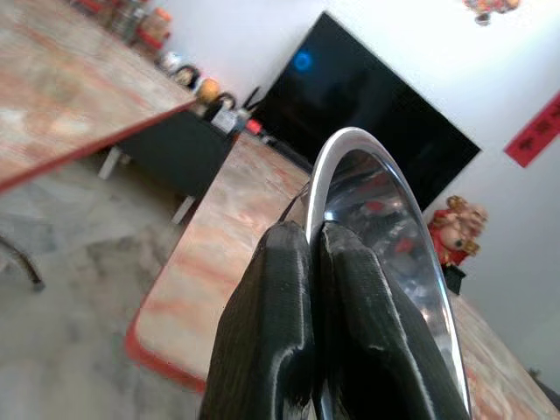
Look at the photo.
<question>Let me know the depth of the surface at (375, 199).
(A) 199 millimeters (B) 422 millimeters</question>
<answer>A</answer>
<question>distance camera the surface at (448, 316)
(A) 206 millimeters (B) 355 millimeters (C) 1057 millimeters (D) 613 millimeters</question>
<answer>A</answer>
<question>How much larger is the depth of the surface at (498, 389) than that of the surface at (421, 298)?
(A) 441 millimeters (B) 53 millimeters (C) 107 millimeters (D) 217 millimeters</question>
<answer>A</answer>
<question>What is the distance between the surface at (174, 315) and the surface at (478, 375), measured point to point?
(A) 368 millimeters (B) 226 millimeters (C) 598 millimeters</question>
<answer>C</answer>
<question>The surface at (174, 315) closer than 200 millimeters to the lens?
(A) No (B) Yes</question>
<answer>A</answer>
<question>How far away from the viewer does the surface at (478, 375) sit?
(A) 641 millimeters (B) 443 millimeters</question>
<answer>A</answer>
